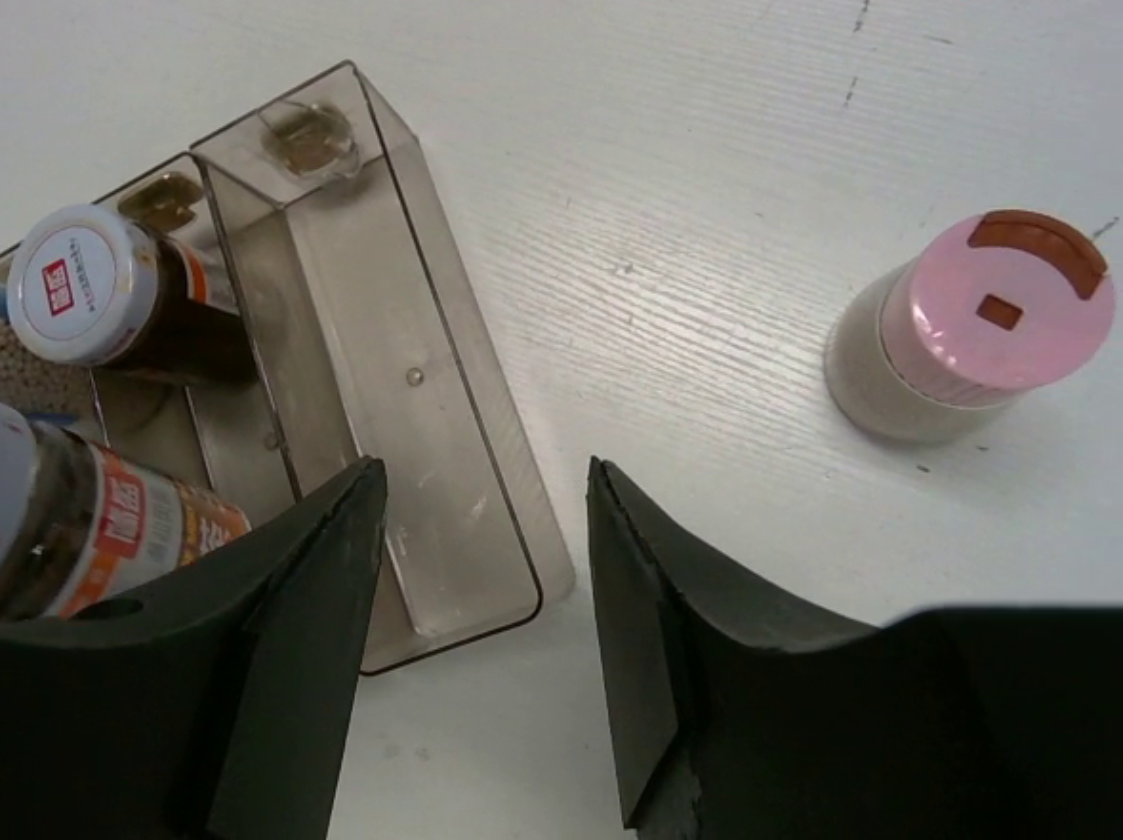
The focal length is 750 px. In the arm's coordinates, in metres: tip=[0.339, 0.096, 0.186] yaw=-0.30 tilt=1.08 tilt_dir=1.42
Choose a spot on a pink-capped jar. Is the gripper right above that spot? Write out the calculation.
Pink-capped jar: at (1001, 307)
Going straight down, the gripper lands at: (611, 501)
Gap right in the image ~ 0.115 m
Gap up in the image ~ 0.046 m
Image right, in the arm's axes = (cos(yaw), sin(yaw)) = (cos(-0.30), sin(-0.30)) = (0.955, -0.296)
Image up, in the arm's axes = (-sin(yaw), cos(yaw)) = (0.296, 0.955)
Move = gap right * image right + gap up * image up = 0.115 * (0.955, -0.296) + 0.046 * (0.296, 0.955) = (0.123, 0.010) m
New position = tip + move = (0.339, 0.096) + (0.123, 0.010) = (0.462, 0.106) m
Distance to move = sqrt(0.123**2 + 0.010**2) = 0.123 m
Lined up (within 0.02 m)? 0.123 >= 0.02, so no
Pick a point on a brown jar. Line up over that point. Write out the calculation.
Brown jar: at (111, 296)
Going straight down, the gripper lands at: (611, 501)
Gap right in the image ~ -0.167 m
Gap up in the image ~ 0.071 m
Image right, in the arm's axes = (cos(yaw), sin(yaw)) = (cos(-0.30), sin(-0.30)) = (0.955, -0.296)
Image up, in the arm's axes = (-sin(yaw), cos(yaw)) = (0.296, 0.955)
Move = gap right * image right + gap up * image up = -0.167 * (0.955, -0.296) + 0.071 * (0.296, 0.955) = (-0.138, 0.117) m
New position = tip + move = (0.339, 0.096) + (-0.138, 0.117) = (0.201, 0.213) m
Distance to move = sqrt((-0.138)**2 + 0.117**2) = 0.181 m
Lined up already (within 0.02 m)? 0.181 >= 0.02, so no
